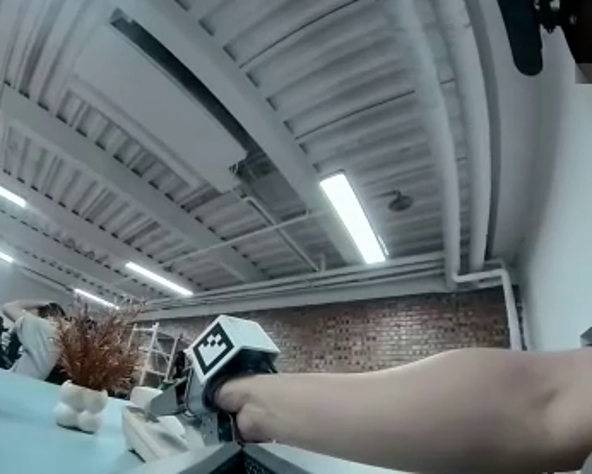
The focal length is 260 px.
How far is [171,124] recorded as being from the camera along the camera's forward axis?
1.87 meters

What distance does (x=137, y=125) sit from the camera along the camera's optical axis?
1.91 m

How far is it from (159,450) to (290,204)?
2.88 metres

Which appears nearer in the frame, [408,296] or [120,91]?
[120,91]

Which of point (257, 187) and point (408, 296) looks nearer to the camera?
point (257, 187)

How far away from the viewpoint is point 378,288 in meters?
3.45

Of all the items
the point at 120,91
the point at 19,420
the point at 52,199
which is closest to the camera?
the point at 19,420

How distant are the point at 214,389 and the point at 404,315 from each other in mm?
3557

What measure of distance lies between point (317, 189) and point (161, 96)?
1.49 m

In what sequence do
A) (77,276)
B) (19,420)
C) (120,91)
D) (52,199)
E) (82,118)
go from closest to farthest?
(19,420)
(120,91)
(82,118)
(52,199)
(77,276)

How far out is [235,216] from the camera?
10.692 ft

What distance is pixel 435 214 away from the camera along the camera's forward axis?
2965mm

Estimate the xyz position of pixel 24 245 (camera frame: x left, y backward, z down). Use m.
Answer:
(4.525, -3.050, -0.218)

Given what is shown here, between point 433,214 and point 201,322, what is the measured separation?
13.665 feet

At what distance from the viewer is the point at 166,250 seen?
3.93 m

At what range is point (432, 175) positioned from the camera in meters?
2.57

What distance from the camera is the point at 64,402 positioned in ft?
0.85

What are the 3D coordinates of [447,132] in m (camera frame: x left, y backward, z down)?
(-0.976, -1.651, -0.710)

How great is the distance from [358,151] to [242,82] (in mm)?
1199

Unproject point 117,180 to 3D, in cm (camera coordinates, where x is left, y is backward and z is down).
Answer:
(184.7, -243.7, -71.2)

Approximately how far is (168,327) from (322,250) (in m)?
3.67

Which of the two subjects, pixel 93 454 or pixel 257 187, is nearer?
pixel 93 454

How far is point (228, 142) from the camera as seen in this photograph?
6.618 feet
